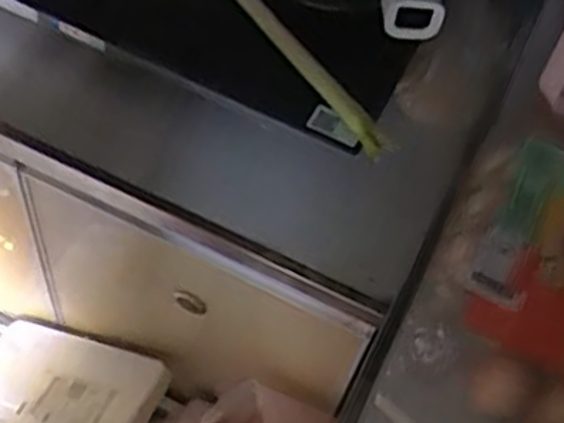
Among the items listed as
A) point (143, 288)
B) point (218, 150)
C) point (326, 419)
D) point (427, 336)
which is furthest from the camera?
point (143, 288)

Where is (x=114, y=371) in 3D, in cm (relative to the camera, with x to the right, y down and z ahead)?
(-21.6, 20.7, 111.2)

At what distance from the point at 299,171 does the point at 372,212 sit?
0.259 ft

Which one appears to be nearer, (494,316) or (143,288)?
(494,316)

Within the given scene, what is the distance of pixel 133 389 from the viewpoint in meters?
1.099

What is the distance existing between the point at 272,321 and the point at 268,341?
1.56 inches

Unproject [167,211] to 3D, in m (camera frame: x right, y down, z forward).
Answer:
(-0.107, 0.000, 0.804)

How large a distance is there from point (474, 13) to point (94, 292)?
631mm

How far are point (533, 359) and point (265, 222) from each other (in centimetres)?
35.7

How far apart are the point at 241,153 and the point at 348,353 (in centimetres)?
24.2

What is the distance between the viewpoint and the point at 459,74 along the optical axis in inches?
29.92

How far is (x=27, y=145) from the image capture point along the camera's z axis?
2.698ft

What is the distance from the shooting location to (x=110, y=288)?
1.112 metres

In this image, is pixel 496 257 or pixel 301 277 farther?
pixel 301 277

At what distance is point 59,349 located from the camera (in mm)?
1164

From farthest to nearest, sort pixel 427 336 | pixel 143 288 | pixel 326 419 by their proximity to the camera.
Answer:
pixel 143 288
pixel 326 419
pixel 427 336

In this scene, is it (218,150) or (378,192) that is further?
(218,150)

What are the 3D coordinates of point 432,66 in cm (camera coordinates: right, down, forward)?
(14.1, -13.6, 78.6)

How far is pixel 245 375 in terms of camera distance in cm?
102.4

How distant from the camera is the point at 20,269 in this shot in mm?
1248

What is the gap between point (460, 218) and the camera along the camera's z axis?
2.096 feet

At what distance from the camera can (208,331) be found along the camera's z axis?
102.2cm

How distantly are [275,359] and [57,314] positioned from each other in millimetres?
355
